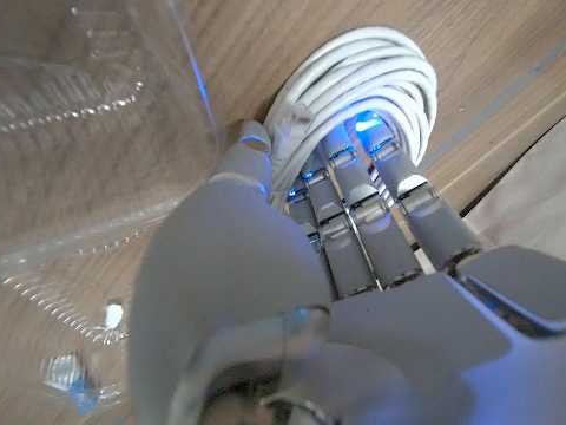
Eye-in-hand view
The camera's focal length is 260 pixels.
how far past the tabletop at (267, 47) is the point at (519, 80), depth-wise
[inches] 3.0 inches more distance.
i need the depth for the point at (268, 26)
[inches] Maybe 3.8 inches.
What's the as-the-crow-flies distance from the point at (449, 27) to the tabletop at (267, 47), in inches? approx 3.7 inches
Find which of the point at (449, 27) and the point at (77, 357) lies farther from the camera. I think the point at (77, 357).
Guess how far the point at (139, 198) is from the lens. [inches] About 4.8 inches.
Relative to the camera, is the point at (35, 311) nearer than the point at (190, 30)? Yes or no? No
